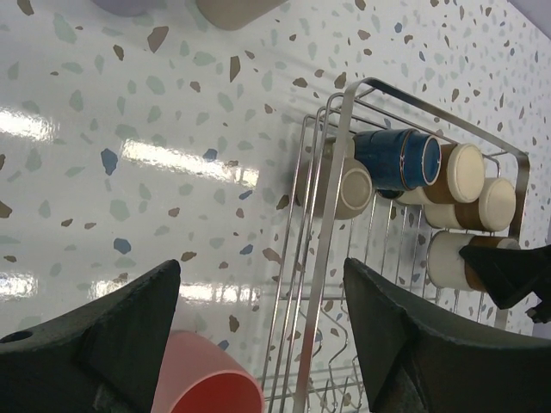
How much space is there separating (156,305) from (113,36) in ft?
0.841

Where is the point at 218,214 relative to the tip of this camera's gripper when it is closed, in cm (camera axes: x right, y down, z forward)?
(-5.4, -1.9, 18.6)

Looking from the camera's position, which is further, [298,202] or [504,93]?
[504,93]

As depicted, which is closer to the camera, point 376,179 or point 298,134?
point 376,179

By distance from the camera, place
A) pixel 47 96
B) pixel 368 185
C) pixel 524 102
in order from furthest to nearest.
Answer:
pixel 524 102
pixel 368 185
pixel 47 96

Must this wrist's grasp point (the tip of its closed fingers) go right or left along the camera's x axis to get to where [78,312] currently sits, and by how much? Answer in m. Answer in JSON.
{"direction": "left", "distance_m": 0.046}

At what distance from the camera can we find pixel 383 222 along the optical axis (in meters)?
0.455

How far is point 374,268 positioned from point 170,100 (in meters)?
0.325

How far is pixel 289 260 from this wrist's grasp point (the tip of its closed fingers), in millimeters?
237

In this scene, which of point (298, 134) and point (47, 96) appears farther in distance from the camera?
point (298, 134)

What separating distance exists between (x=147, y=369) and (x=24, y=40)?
0.269m

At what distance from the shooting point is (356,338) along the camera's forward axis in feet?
0.411

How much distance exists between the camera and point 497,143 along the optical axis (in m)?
0.391

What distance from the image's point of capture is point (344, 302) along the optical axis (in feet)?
1.409

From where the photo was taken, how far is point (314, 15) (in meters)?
0.374

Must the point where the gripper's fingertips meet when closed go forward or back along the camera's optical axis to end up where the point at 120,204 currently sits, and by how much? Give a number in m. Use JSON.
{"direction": "forward", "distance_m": 0.141}

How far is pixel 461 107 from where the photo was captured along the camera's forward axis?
0.524m

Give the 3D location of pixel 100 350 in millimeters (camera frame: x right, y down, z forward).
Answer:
(-43, 34, 79)

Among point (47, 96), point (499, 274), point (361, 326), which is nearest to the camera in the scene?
point (361, 326)

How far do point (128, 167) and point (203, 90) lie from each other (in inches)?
3.94

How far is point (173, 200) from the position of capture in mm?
311

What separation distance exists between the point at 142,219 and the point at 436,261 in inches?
13.52

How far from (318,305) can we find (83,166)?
223 millimetres

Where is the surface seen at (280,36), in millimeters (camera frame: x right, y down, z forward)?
(-1, -183, 354)

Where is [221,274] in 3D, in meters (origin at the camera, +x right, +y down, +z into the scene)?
(-0.060, 0.066, 0.341)

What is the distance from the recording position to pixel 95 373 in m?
0.078

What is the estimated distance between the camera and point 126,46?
0.281m
